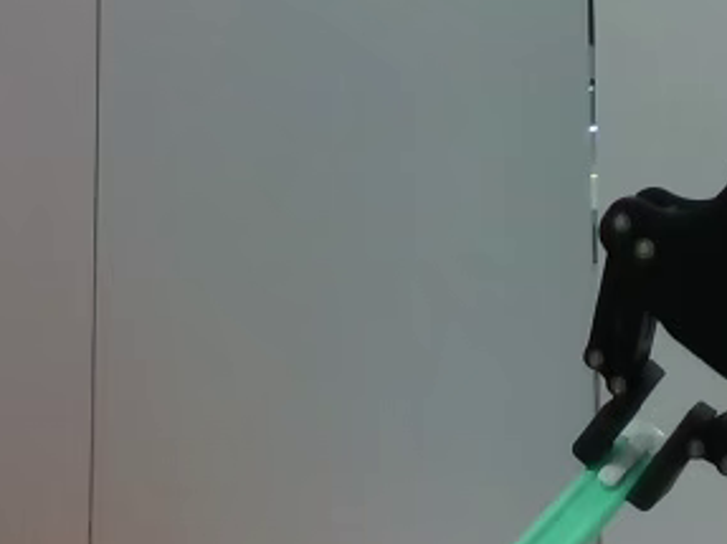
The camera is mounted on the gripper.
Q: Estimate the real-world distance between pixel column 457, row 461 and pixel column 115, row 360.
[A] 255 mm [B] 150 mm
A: [A] 255 mm
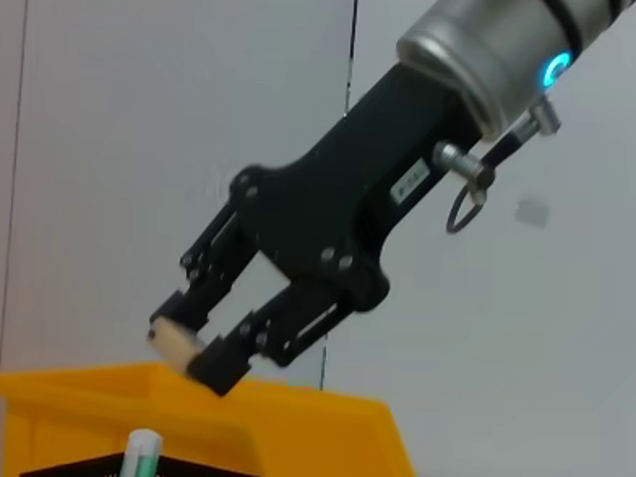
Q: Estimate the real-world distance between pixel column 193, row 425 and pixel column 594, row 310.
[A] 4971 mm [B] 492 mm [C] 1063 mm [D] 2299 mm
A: [B] 492 mm
